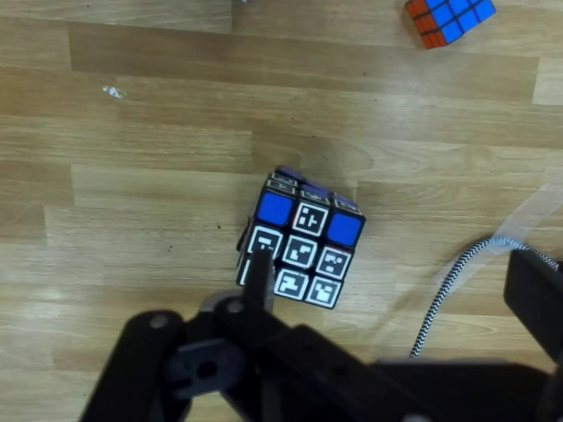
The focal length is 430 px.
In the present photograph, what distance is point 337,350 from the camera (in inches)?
3.55

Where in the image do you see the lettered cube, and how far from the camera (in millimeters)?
[311, 249], 226 millimeters

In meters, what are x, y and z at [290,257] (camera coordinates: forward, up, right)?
(0.228, -0.025, 0.005)

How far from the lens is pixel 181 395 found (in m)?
0.11

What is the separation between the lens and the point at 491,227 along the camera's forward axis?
0.925 ft

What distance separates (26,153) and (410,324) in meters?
0.28

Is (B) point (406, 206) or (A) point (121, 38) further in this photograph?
(B) point (406, 206)

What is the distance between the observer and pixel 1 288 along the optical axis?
0.30 m

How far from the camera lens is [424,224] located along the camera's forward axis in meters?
0.28

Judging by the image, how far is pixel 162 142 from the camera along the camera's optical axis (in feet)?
0.89

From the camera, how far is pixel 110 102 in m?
0.26

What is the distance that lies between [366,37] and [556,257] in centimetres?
19.9

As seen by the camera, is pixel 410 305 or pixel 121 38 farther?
pixel 410 305

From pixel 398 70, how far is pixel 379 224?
98 mm

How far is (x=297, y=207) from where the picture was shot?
22.1 centimetres

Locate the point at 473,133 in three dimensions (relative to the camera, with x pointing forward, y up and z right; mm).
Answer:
(265, 49, 122)

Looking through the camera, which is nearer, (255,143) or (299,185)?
(299,185)

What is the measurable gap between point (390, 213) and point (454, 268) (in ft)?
0.19
